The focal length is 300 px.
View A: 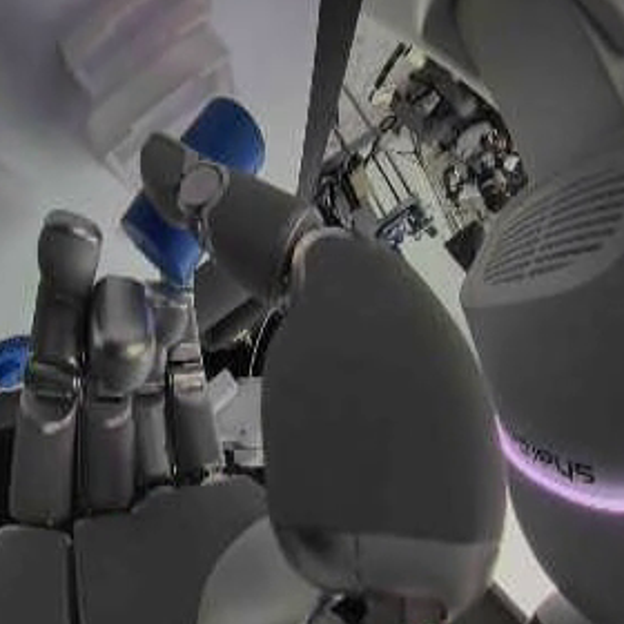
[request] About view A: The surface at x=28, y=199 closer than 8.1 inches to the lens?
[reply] Yes
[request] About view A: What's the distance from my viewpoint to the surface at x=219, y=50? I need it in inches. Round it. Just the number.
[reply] 4
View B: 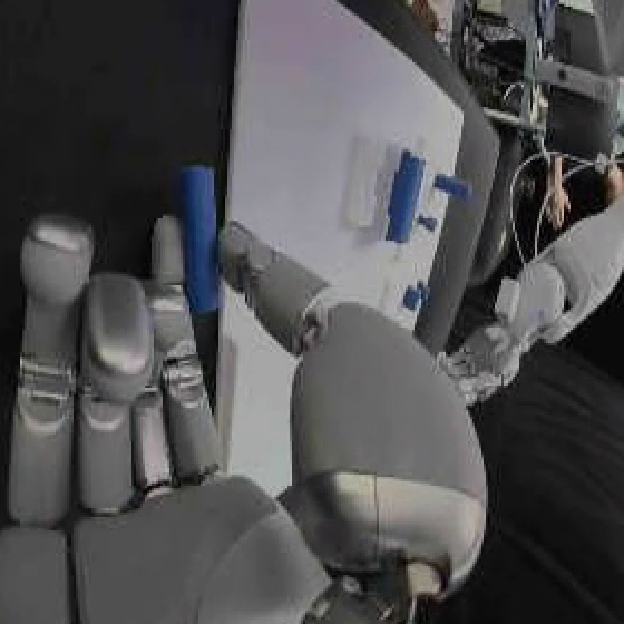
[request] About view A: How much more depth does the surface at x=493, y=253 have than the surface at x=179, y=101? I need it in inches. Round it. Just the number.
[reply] 6
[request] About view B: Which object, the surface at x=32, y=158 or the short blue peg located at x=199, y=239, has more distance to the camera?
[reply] short blue peg located at x=199, y=239
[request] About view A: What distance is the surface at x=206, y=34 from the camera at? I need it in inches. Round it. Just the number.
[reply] 4
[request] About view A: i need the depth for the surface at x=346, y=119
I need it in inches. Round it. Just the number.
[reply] 77
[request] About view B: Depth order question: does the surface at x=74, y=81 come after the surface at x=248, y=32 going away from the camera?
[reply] No
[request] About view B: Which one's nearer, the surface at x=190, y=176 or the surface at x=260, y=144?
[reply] surface at x=190, y=176
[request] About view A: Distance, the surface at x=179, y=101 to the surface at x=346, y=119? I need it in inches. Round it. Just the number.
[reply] 83
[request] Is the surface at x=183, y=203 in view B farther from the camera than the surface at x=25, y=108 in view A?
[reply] Yes
